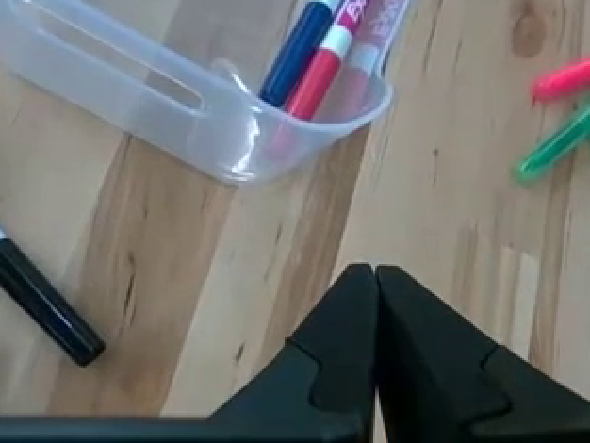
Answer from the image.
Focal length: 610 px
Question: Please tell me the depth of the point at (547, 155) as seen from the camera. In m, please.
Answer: 0.261

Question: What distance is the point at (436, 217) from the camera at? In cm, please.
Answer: 24.6

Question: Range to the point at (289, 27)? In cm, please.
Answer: 24.7

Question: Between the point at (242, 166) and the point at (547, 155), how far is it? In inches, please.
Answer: 5.4

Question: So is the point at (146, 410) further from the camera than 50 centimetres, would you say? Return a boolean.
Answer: False

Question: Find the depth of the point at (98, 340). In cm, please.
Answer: 19.5

